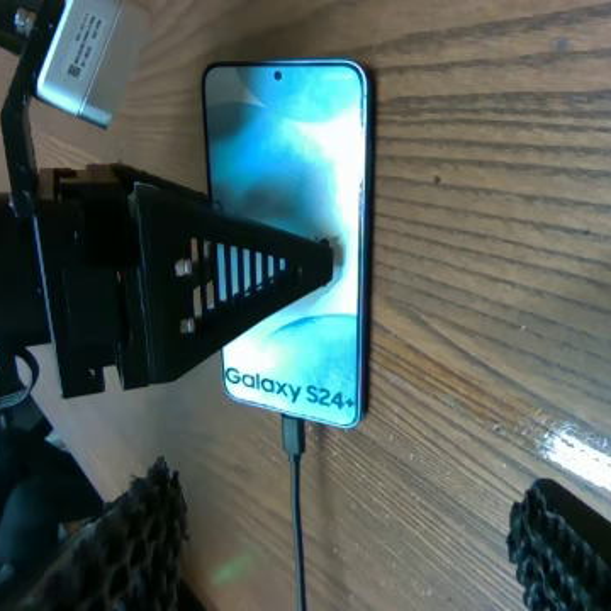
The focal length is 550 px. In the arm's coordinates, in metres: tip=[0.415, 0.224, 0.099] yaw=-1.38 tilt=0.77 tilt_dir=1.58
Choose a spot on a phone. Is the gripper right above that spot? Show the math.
Phone: at (289, 109)
Going straight down, the gripper lands at: (607, 342)
Gap right in the image ≈ -0.131 m
Gap up in the image ≈ 0.069 m
Image right, in the arm's axes = (cos(yaw), sin(yaw)) = (cos(-1.38), sin(-1.38)) = (0.190, -0.982)
Image up, in the arm's axes = (-sin(yaw), cos(yaw)) = (0.982, 0.190)
Move = gap right × image right + gap up × image up = -0.131 × (0.190, -0.982) + 0.069 × (0.982, 0.190) = (0.043, 0.142) m
Goal = tip + move = (0.415, 0.224) + (0.043, 0.142) = (0.458, 0.366) m
Length of the move = √(0.043² + 0.142²) = 0.148 m
Lined up (within 0.02 m)? 0.148 ≥ 0.02, so no
